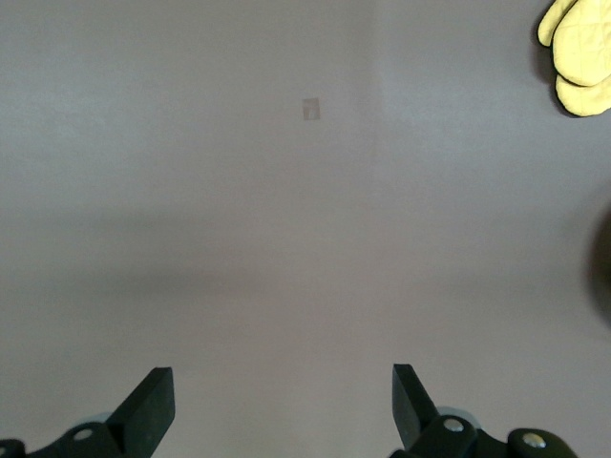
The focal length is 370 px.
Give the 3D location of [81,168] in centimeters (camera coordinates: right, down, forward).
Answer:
(-32.7, -9.3, 52.9)

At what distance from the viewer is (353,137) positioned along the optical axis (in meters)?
0.533

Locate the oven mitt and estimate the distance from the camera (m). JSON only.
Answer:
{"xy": [578, 52], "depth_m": 0.493}

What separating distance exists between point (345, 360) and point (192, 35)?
533mm

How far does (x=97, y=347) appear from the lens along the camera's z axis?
583 mm

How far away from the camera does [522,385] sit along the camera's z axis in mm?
621

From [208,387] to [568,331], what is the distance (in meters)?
0.599

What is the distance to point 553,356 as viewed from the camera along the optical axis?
612 millimetres

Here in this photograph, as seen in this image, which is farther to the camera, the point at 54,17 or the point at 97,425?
the point at 54,17

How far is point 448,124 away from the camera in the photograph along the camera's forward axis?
534 millimetres

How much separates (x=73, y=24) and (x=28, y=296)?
40.1 cm

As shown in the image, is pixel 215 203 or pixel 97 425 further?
pixel 215 203

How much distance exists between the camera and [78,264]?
0.556m

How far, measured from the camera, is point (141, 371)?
0.593 m

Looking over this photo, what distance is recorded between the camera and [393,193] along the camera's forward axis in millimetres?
550

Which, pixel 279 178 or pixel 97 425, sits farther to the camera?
pixel 279 178

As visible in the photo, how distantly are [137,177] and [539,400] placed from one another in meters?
0.746

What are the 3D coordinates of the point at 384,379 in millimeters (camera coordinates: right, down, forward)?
(125, 242, 610)
